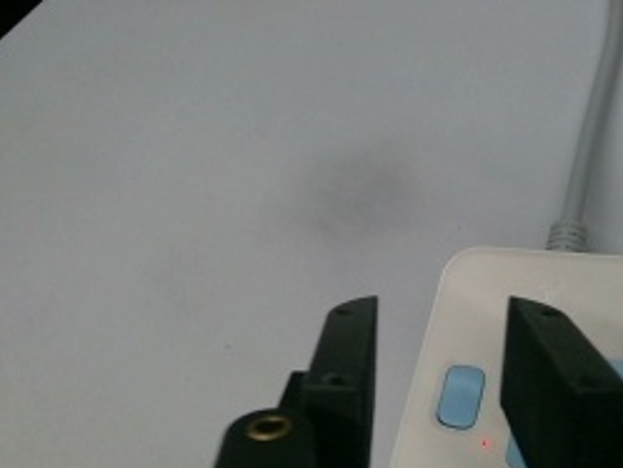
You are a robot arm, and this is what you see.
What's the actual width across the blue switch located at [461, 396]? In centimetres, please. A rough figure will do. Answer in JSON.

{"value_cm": 1}

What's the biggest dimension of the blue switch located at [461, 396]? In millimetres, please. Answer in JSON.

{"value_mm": 17}

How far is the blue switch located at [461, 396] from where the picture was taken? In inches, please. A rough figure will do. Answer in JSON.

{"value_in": 6}

